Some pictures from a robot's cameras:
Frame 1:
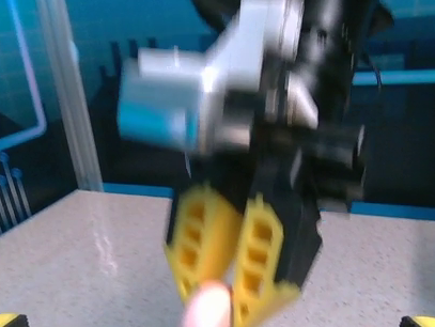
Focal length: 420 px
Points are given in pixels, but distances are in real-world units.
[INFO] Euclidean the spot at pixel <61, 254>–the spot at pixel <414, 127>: 593 millimeters
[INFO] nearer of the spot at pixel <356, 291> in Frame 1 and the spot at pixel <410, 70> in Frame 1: the spot at pixel <356, 291> in Frame 1
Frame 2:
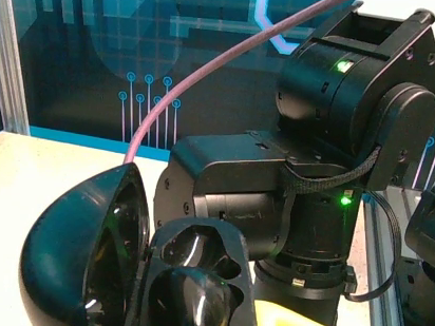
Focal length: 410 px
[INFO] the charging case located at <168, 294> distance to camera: 61 millimeters
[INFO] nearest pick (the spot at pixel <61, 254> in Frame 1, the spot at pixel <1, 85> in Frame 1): the spot at pixel <61, 254> in Frame 1
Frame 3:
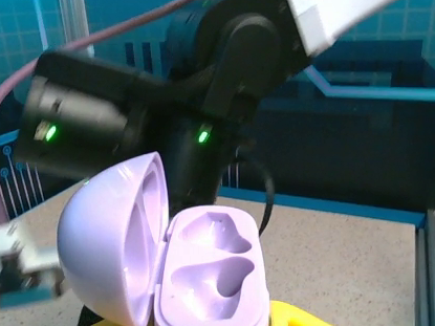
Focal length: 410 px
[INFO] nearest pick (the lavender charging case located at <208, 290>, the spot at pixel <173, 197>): the lavender charging case located at <208, 290>
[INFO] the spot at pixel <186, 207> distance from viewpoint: 239 millimeters
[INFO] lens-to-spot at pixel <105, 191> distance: 69 millimeters
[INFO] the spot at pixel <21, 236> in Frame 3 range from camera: 234 millimeters
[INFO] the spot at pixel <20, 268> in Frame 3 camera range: 231 millimeters
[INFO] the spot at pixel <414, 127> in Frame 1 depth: 666 millimeters
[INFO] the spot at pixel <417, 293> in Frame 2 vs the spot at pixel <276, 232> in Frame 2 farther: the spot at pixel <417, 293> in Frame 2
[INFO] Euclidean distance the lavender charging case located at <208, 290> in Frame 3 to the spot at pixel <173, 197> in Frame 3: 161 millimeters
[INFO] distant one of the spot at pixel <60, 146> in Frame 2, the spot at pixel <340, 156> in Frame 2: the spot at pixel <60, 146> in Frame 2
